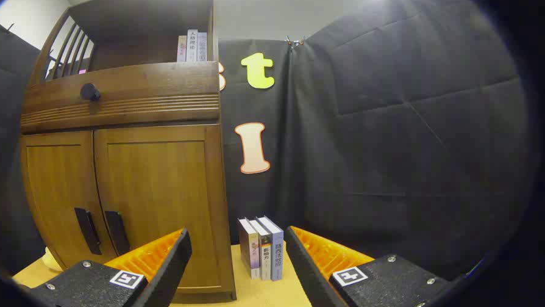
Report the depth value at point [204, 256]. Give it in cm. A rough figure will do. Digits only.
38
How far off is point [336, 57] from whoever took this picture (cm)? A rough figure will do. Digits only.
78
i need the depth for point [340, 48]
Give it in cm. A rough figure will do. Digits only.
75
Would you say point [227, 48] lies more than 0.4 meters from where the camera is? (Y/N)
Y
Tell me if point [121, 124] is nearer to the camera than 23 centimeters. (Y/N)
N
